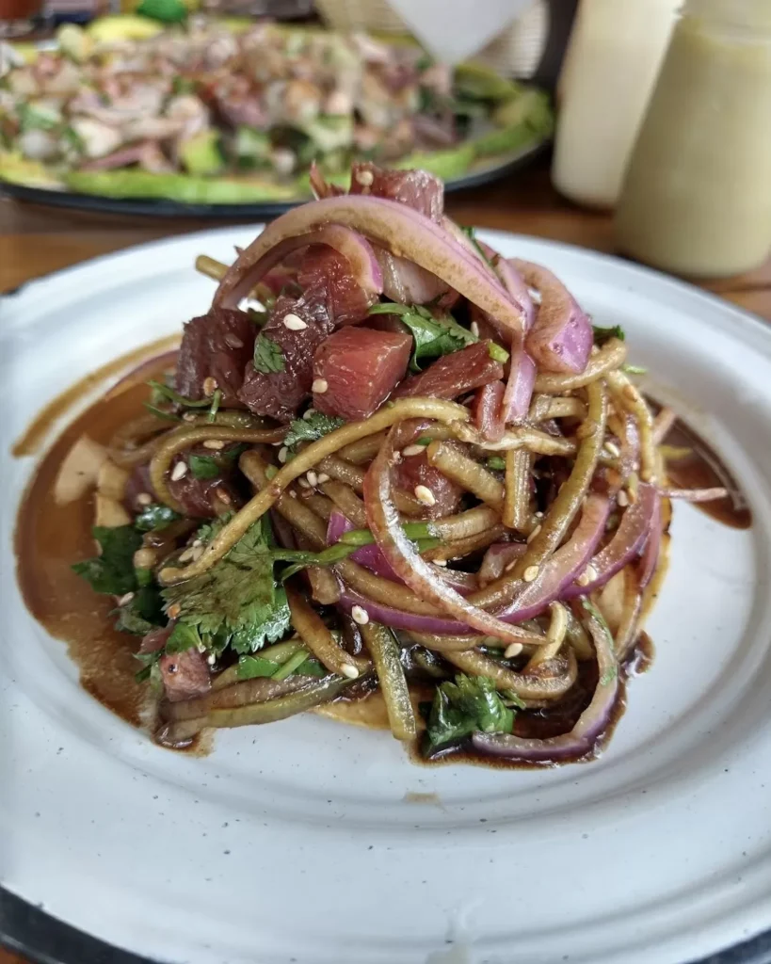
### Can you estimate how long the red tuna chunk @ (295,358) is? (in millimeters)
Around 24 mm.

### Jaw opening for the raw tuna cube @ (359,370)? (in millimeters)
Around 16 mm.

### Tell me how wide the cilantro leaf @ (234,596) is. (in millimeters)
Around 25 mm.

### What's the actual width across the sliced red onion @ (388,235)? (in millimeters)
Around 11 mm.

